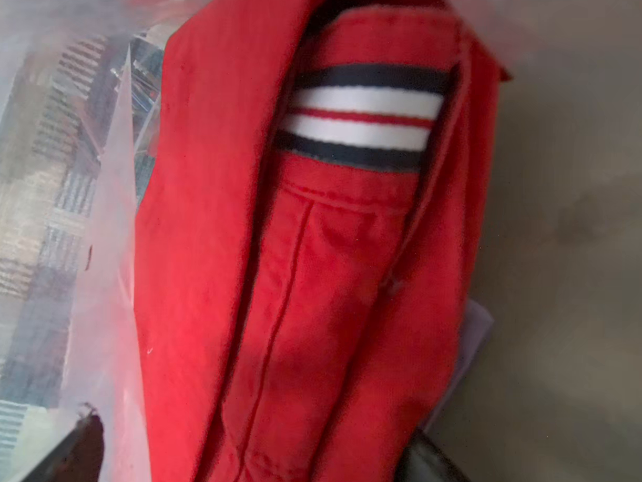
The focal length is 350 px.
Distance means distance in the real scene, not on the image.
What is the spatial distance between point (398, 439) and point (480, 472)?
0.030m

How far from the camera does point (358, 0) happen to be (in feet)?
0.262

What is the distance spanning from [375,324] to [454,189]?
34 mm

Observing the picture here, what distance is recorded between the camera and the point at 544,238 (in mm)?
109

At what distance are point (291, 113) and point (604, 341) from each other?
8.4 centimetres

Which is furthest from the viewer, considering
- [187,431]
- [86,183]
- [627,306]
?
[86,183]

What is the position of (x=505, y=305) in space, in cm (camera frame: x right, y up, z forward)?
(4.9, -1.6, 11.2)

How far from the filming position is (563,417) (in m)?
0.095

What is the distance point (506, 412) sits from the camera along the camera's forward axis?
104 mm

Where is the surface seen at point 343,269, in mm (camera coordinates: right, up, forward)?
(4, -6, 82)

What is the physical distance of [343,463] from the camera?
3.64 inches

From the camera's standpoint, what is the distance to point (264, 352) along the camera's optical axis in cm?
8.8

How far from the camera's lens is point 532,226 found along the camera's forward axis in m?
0.112

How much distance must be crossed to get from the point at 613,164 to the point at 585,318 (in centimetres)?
3.5

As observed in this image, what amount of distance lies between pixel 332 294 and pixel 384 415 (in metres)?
0.030

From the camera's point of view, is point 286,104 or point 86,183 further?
point 86,183

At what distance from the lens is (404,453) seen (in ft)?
0.302

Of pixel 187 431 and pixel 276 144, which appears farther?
pixel 187 431

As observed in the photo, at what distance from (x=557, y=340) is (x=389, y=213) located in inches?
2.19

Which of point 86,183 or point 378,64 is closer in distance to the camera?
point 378,64

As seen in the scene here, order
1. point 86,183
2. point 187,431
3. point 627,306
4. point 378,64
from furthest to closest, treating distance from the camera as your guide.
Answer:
point 86,183 → point 187,431 → point 627,306 → point 378,64

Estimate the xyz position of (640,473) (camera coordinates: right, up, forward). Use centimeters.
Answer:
(5.9, -4.1, 8.3)

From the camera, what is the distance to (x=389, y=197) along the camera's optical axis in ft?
0.244
